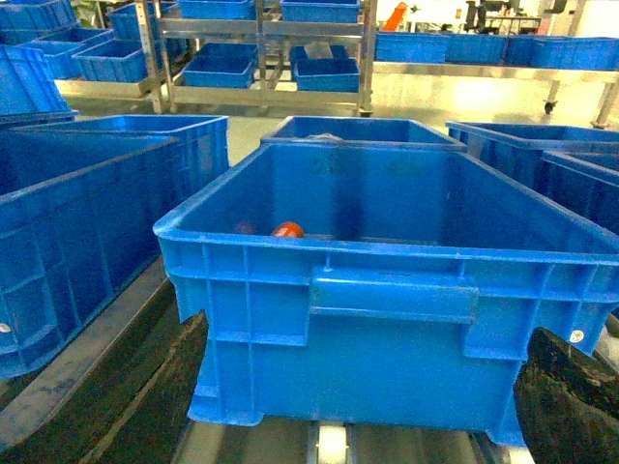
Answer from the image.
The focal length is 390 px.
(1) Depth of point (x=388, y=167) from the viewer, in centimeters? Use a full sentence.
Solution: The estimated depth of point (x=388, y=167) from the camera is 63.1 centimeters.
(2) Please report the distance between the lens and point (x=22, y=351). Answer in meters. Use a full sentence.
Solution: The camera sees point (x=22, y=351) at a depth of 0.340 meters.
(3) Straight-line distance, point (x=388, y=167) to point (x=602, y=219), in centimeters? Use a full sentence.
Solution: In the real scene, point (x=388, y=167) and point (x=602, y=219) are separated by 30.2 centimeters, point to point.
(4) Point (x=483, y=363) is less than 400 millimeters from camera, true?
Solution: yes
